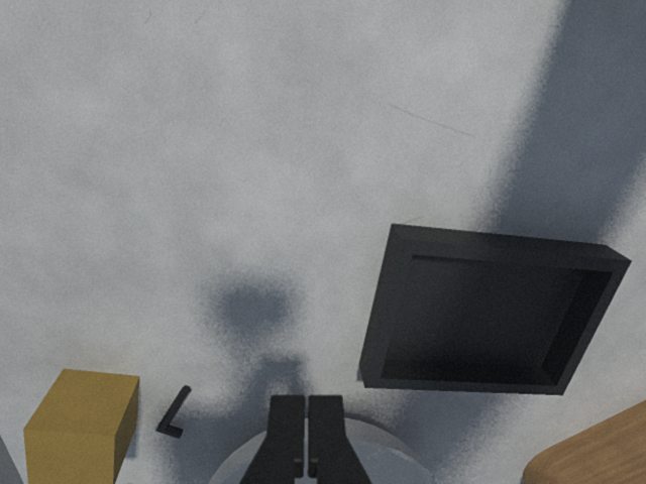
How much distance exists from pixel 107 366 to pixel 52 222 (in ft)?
0.299

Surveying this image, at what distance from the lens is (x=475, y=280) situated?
0.774ft

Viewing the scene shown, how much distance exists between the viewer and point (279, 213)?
8.27 inches

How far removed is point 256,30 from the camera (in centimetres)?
17.4

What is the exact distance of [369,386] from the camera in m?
0.240

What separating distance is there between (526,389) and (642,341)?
0.301 ft

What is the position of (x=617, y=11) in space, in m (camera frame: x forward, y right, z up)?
(0.185, 0.131, 0.103)

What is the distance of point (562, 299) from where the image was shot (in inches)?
9.76

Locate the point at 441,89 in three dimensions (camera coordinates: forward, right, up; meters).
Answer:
(0.192, 0.055, 0.071)

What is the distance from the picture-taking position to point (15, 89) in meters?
0.175

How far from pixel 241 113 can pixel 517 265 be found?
0.557 ft

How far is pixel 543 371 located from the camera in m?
0.266

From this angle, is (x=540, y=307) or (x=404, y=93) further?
(x=540, y=307)

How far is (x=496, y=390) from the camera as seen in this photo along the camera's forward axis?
25.2cm

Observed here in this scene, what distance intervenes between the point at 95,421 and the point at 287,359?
0.105 meters

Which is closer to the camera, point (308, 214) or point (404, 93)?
point (404, 93)

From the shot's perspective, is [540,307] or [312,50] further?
[540,307]
